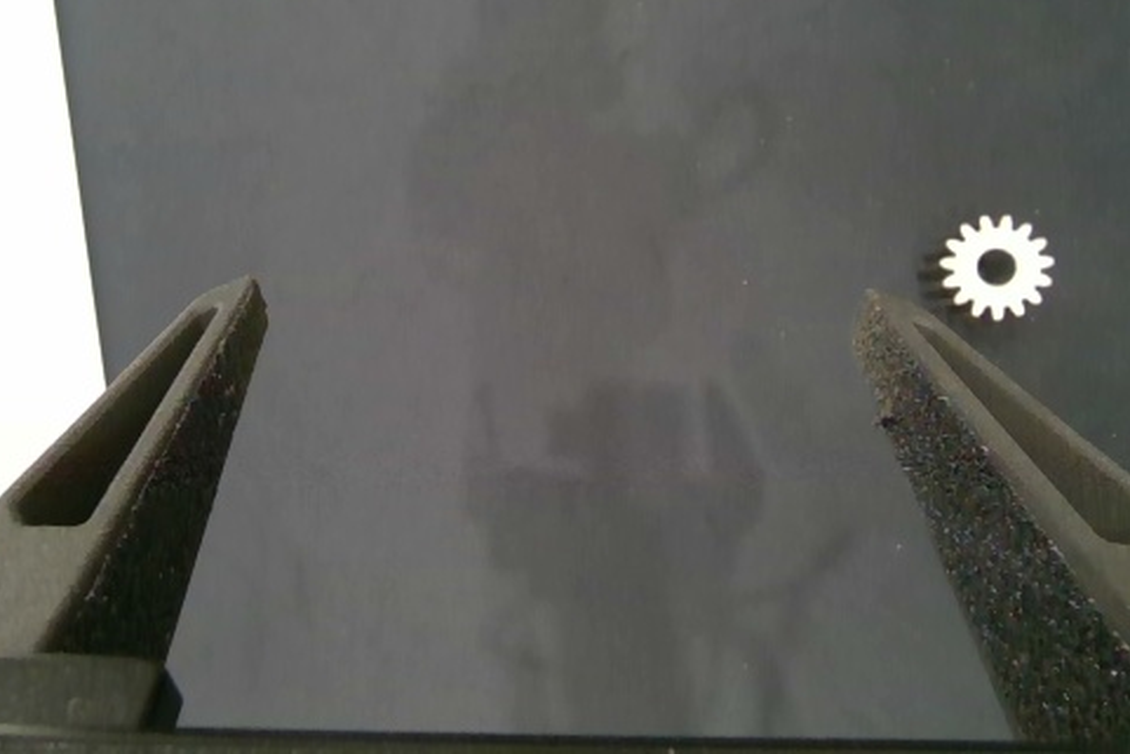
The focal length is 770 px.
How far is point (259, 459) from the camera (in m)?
0.380
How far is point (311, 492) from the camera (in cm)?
37.5
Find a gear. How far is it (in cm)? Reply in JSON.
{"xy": [994, 261], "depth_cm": 31.4}
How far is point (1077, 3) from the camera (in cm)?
33.1
